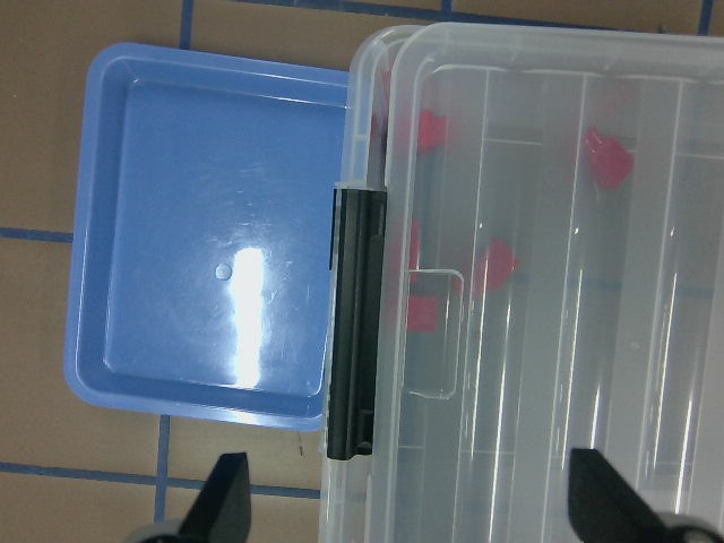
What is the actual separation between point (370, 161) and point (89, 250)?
0.948 ft

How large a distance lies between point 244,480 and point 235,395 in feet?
1.197

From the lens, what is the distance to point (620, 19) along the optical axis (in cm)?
47.9

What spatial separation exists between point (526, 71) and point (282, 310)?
29.0 centimetres

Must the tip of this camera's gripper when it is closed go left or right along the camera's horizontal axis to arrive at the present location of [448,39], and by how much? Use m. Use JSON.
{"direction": "right", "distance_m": 0.037}

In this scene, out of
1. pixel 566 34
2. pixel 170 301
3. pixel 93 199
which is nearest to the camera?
pixel 566 34

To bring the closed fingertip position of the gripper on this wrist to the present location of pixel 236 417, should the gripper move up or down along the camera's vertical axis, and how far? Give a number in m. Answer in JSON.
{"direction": "down", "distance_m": 0.073}

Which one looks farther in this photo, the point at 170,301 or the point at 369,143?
the point at 170,301

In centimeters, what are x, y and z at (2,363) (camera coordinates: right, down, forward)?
(-34.7, 8.6, 50.0)

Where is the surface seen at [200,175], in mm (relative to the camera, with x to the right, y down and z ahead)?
(-151, -90, 484)

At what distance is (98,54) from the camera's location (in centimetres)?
44.7

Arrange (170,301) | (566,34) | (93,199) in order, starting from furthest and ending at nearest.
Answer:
(170,301) → (93,199) → (566,34)

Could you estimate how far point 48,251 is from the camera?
0.490m

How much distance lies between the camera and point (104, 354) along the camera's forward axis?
493mm

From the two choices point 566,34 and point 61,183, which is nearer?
point 566,34

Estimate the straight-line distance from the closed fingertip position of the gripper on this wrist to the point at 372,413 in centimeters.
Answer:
17.3

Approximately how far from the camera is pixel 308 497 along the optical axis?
513mm

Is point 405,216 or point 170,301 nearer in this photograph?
point 405,216

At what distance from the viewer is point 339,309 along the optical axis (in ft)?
1.052

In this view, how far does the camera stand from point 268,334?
496mm

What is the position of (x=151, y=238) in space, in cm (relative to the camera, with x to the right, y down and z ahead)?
(-19.9, -3.3, 48.8)

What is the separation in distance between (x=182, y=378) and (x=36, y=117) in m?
0.275

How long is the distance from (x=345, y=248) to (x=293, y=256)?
0.183 metres

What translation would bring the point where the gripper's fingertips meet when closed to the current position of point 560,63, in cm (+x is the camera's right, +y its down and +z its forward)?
(11.1, -19.0, 17.0)

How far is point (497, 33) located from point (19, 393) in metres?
0.521

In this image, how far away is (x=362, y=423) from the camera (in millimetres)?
329

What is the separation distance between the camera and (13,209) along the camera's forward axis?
0.487 m
